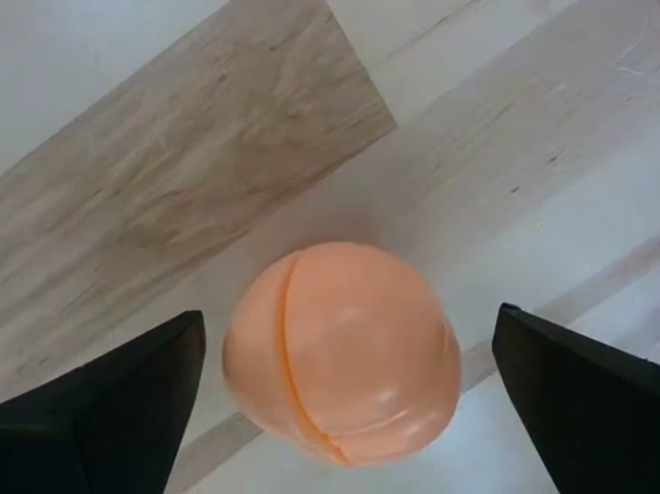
- the peach-coloured toy fruit real width: 52 mm
- estimated depth of the peach-coloured toy fruit: 86 mm
